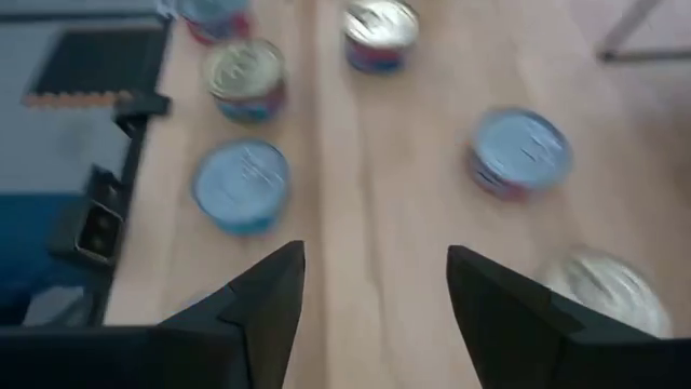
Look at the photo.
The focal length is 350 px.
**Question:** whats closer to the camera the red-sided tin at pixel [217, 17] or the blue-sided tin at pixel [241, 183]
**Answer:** blue-sided tin

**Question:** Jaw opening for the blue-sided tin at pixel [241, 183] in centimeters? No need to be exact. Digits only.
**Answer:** 8

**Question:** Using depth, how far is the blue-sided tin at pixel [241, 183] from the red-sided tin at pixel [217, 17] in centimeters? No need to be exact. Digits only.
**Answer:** 22

